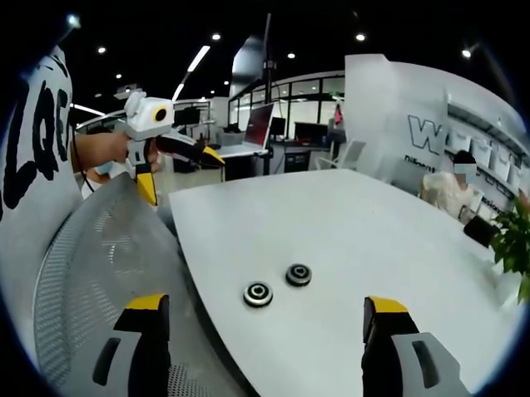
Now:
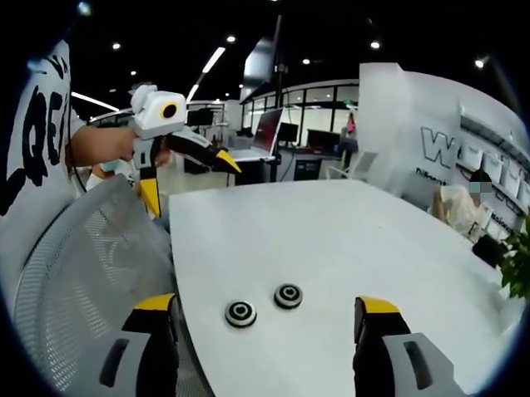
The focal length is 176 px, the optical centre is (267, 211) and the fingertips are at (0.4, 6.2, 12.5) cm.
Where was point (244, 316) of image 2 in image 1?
[262, 296]
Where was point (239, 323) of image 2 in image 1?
[257, 303]
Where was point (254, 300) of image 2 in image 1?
[268, 280]
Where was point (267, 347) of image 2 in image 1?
[286, 323]
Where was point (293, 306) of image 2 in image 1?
[304, 283]
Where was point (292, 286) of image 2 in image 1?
[302, 266]
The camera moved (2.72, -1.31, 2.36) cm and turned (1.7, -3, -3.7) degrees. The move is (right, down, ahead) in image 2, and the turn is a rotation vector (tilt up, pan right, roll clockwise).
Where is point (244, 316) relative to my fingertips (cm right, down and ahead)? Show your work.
Same point in image 1: (262, 296)
Lens distortion: too large to triangulate
Estimated depth ≈ 20.1 cm
Right of the camera ≈ -2.9 cm
Down from the camera ≈ 14.0 cm
From the fingertips = (right, down, depth) − fingertips = (-2.9, 14.0, 20.1) − (0.4, 6.2, 12.5) = (-3.3, 7.8, 7.6) cm
Would the fingertips close on that exact spot? no
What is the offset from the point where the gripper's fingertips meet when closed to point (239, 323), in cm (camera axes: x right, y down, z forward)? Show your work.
Same point in image 1: (257, 303)
Lens distortion: too large to triangulate
Estimated depth ≈ 19.3 cm
Right of the camera ≈ -3.6 cm
Down from the camera ≈ 14.6 cm
From the fingertips = (right, down, depth) − fingertips = (-3.6, 14.6, 19.3) − (0.4, 6.2, 12.5) = (-4.0, 8.4, 6.8) cm
Would the fingertips close on that exact spot? no
